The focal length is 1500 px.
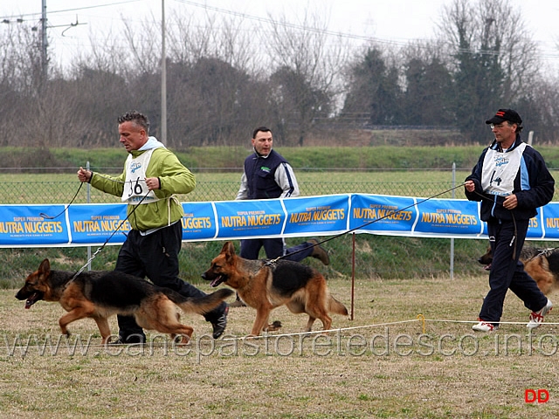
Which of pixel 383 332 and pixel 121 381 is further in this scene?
pixel 383 332

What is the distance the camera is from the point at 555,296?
18.6m

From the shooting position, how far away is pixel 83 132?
71625 millimetres

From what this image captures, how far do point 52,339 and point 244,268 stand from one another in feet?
5.80

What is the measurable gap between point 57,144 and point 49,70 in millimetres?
12229

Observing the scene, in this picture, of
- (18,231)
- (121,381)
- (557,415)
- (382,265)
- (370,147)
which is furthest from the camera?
(370,147)

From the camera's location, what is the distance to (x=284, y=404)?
27.2 ft

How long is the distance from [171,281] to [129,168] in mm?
969

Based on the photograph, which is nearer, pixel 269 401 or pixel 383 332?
pixel 269 401

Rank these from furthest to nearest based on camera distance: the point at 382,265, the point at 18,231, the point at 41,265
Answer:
the point at 382,265
the point at 18,231
the point at 41,265

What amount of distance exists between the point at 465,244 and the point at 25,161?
115 feet

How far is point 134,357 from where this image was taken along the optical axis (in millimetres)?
10977

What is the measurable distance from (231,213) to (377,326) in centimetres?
516

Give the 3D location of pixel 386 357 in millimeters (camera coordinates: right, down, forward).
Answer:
(785, 1087, 10992)

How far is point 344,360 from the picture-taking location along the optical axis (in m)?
10.8

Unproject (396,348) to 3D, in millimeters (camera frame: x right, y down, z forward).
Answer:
(919, 1089, 11711)

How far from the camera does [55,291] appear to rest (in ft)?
39.6

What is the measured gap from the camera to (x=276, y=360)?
35.3ft

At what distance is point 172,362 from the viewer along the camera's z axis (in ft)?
34.6

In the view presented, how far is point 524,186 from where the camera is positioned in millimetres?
13258

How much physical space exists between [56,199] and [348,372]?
18290 mm

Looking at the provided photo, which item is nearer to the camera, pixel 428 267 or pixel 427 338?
pixel 427 338

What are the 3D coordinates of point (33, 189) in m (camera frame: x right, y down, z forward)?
(-5.51, -0.44, 33.56)
